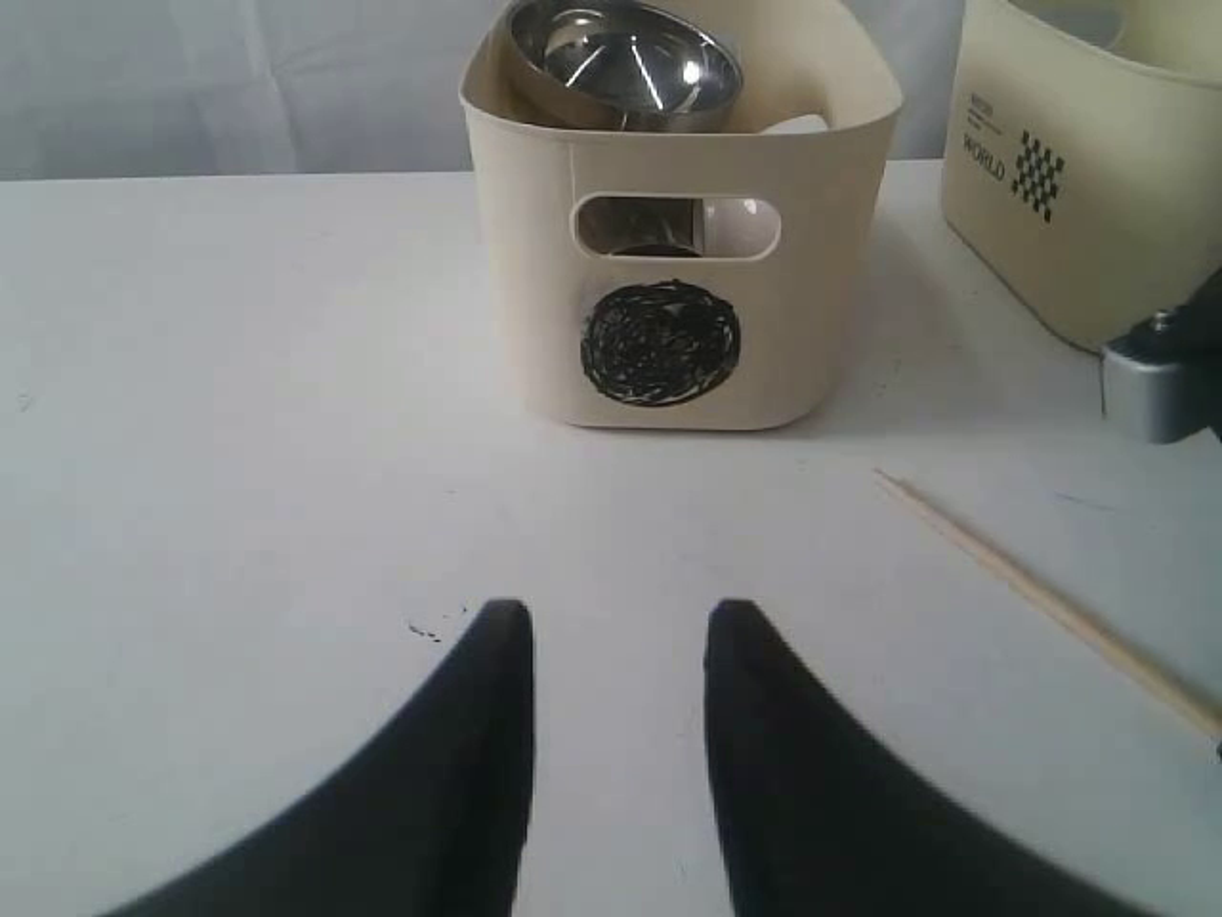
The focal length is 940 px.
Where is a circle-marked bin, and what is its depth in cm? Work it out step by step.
Position in the image: (715, 342)
Opposite edges: (482, 214), (871, 214)
Apparent span = 871 − 482 = 389 px
True span ≈ 15.6 cm
Depth = focal length × true span / apparent span = 940 × 15.6 / 389 = 37.7 cm
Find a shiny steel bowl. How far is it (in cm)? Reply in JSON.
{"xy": [600, 65], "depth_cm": 48.3}
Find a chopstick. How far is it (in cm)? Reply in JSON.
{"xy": [1159, 682], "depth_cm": 31.5}
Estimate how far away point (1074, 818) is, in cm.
27.6
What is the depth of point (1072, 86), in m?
0.456
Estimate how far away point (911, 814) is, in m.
0.072
